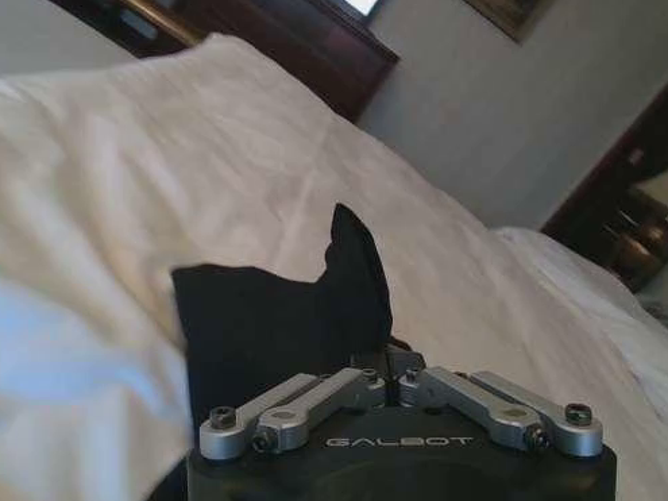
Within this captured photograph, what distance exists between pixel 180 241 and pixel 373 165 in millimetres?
757

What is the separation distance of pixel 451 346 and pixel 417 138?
10.113 ft

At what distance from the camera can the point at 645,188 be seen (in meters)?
2.350

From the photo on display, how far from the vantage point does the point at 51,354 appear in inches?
9.68

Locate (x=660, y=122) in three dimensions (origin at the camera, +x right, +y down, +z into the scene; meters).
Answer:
(2.095, -0.822, 3.293)

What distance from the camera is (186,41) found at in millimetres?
1463

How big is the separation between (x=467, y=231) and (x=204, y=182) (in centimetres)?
81.3

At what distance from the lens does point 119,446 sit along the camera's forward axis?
236mm

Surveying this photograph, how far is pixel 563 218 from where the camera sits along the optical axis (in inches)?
141.03

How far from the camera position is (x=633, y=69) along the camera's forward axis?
10.857 ft

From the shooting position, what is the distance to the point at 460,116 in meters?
3.436

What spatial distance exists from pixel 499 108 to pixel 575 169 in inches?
27.34

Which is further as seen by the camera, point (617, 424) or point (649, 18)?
point (649, 18)

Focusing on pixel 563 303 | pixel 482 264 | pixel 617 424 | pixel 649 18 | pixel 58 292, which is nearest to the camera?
pixel 58 292

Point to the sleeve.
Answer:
(350, 280)

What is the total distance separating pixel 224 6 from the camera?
2.765 metres

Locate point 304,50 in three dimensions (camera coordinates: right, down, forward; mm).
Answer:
(-157, -1077, 2849)

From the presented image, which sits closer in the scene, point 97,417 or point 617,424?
point 97,417
